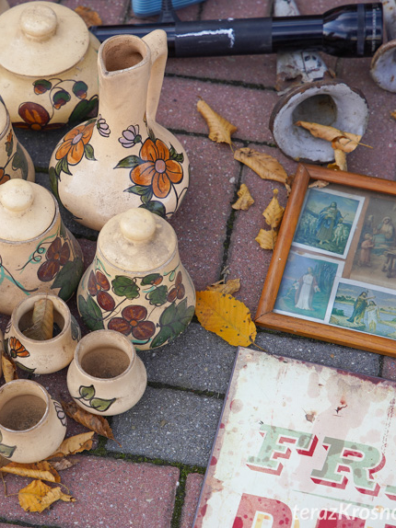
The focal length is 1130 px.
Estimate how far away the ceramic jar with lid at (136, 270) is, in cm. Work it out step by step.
Opposite edges: (140, 207), (140, 350)
Actual size ~ 13.2 cm
Apparent size = 350 - 207 = 143 px
Depth = focal length * actual size / apparent size = 1130 * 13.2 / 143 = 104.3 cm
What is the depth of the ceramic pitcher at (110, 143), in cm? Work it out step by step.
Opposite edges: (103, 41), (103, 226)
Actual size ~ 18.0 cm
Apparent size = 226 - 41 = 185 px
Depth = focal length * actual size / apparent size = 1130 * 18.0 / 185 = 109.9 cm
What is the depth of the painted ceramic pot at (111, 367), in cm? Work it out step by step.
Opposite edges: (107, 329), (107, 415)
Actual size ~ 8.0 cm
Apparent size = 415 - 329 = 86 px
Depth = focal length * actual size / apparent size = 1130 * 8.0 / 86 = 105.1 cm
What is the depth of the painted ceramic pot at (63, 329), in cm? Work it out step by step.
Opposite edges: (42, 293), (42, 374)
Actual size ~ 7.5 cm
Apparent size = 374 - 293 = 81 px
Depth = focal length * actual size / apparent size = 1130 * 7.5 / 81 = 104.6 cm
